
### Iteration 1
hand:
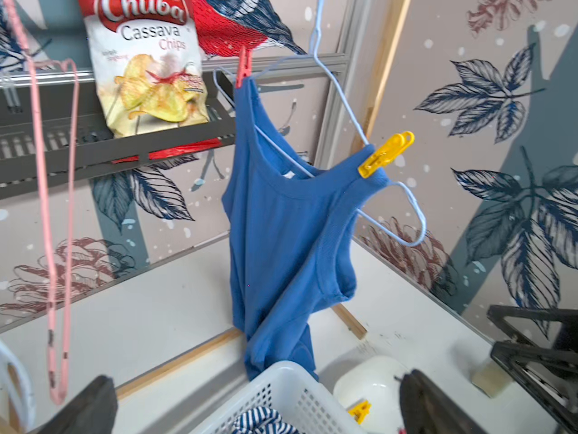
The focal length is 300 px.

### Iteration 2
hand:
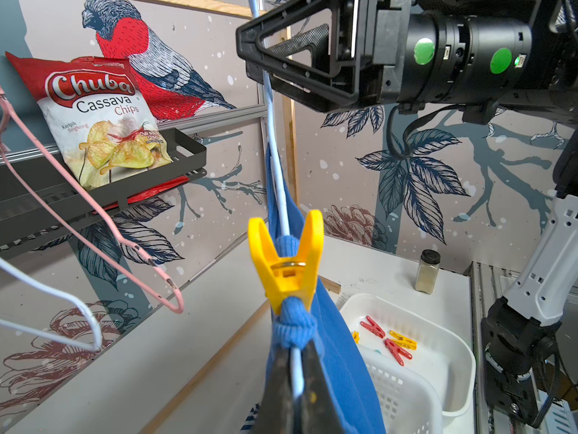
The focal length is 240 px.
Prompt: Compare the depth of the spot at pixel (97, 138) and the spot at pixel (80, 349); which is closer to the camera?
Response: spot at pixel (97, 138)

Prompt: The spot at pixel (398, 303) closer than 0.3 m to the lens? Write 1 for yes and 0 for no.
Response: 0

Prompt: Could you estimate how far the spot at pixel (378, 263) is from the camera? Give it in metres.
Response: 0.765

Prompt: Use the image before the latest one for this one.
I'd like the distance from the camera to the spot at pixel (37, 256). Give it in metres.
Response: 0.553

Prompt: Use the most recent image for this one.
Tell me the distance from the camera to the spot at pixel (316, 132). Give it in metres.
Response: 0.842

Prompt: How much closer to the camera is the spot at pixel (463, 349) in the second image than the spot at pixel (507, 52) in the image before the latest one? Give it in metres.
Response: 0.149

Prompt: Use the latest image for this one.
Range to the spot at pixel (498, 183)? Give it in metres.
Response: 0.634

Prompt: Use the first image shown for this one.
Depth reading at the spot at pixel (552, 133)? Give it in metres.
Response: 0.607

